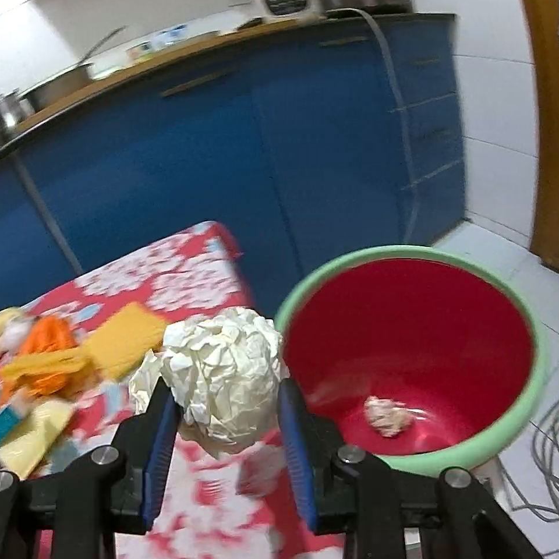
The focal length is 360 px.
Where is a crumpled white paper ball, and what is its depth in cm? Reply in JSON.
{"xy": [226, 377], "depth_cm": 10.4}
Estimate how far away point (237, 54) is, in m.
0.591
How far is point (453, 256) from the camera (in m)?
0.310
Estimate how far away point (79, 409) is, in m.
0.297
